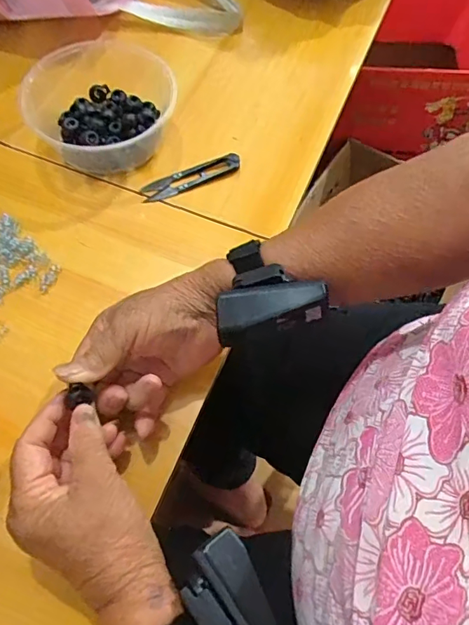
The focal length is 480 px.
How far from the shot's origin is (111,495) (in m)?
0.291

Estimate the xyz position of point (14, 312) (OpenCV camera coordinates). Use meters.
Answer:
(-0.186, 0.000, 0.411)

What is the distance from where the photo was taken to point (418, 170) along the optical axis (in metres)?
0.293

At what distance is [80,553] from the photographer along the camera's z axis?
27.5 cm

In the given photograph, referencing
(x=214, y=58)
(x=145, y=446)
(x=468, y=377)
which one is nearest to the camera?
(x=468, y=377)

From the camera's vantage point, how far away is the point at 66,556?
27.8cm

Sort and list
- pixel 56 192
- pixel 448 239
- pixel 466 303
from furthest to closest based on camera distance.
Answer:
1. pixel 56 192
2. pixel 448 239
3. pixel 466 303

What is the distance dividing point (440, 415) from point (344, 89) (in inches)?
23.73

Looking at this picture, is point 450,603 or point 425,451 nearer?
point 450,603

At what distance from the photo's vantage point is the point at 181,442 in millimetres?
375

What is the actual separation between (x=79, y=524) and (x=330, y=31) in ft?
1.931

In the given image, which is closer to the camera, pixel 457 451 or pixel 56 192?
pixel 457 451

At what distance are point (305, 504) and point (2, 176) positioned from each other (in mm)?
407

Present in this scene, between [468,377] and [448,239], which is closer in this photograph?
[468,377]

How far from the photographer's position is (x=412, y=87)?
31.50 inches

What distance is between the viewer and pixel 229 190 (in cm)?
47.1

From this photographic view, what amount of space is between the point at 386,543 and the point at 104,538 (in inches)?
6.13

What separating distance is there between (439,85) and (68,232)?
0.662 m

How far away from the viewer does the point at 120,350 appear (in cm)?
32.5

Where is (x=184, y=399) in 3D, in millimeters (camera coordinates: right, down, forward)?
(-40, 69, 385)

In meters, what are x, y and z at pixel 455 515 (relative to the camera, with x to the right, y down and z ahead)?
(0.094, 0.086, 0.205)

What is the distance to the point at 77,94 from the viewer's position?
20.02 inches

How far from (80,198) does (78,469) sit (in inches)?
10.67
